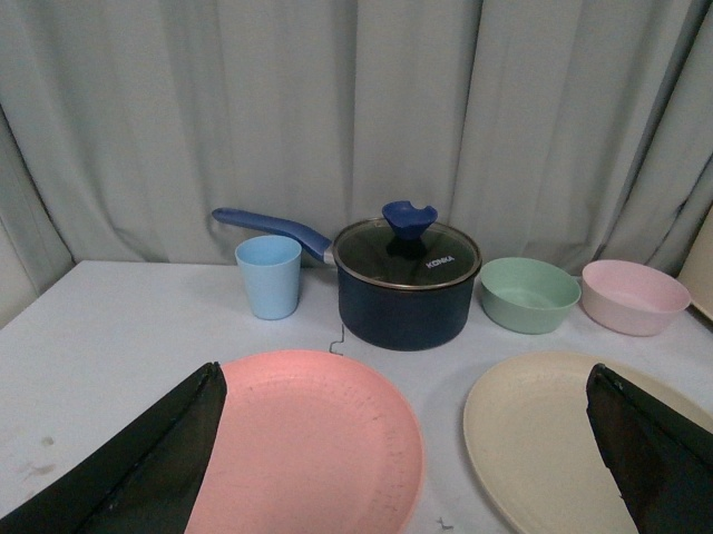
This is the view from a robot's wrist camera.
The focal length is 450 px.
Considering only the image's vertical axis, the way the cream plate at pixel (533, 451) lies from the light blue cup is down.
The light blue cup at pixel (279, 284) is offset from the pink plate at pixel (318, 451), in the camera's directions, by 56 millimeters left, 140 millimeters up and 131 millimeters forward.
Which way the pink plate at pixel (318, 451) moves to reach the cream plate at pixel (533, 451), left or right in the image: right.
